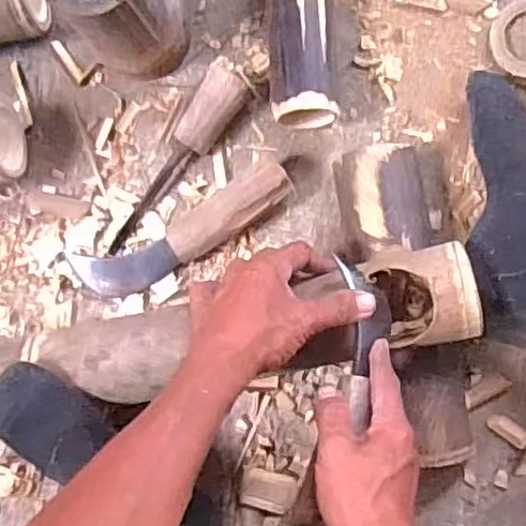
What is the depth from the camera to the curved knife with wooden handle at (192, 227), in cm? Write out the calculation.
Edges: (79, 284), (290, 182)
True size across the view: about 22.1 cm
Apparent size = sqrt((290 - 79)^2 + (284 - 182)^2) = 234 px
Focal length: about 680 px
Distance from the camera = focal length * true size / apparent size = 680 * 22.1 / 234 = 64.2 cm
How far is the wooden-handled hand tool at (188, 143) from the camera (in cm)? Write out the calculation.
Edges: (228, 59), (112, 255)
True size across the view: about 21.6 cm
Apparent size = sqrt((228 - 112)^2 + (255 - 59)^2) = 228 px
Distance from the camera = focal length * true size / apparent size = 680 * 21.6 / 228 = 64.4 cm
